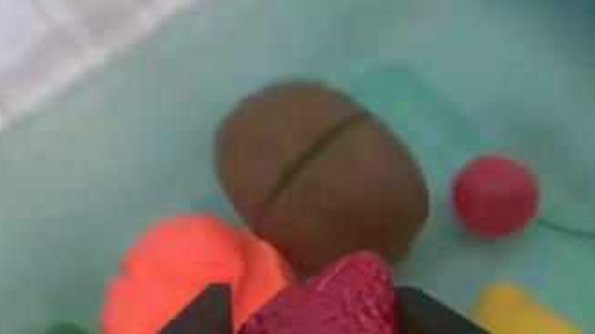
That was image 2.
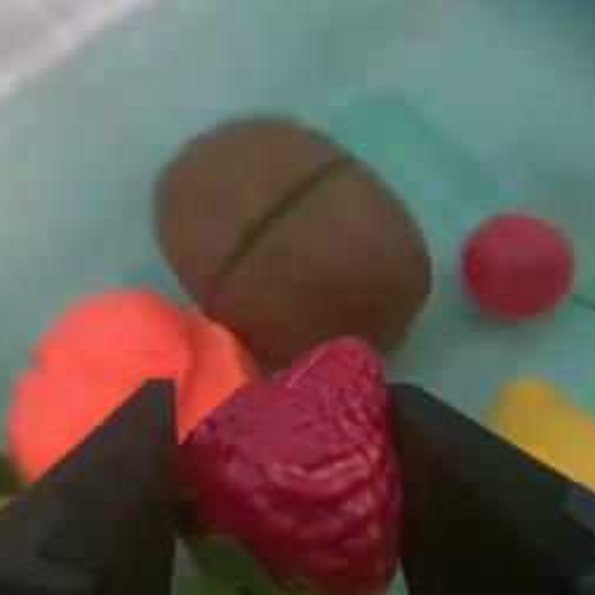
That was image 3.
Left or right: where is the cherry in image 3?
Right
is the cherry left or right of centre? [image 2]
Right
